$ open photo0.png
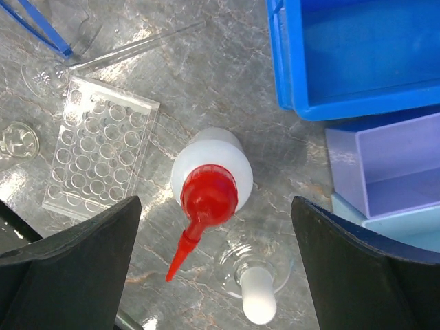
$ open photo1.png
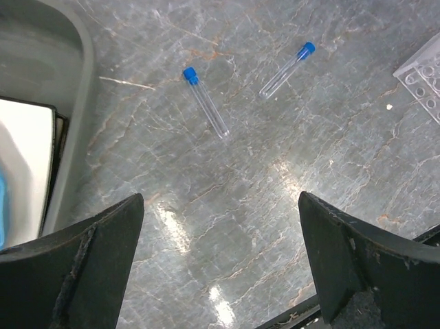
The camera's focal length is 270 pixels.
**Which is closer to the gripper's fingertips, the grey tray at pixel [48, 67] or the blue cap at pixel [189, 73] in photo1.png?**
the blue cap

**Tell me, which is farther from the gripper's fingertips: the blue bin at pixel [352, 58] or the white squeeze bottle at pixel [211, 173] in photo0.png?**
the blue bin

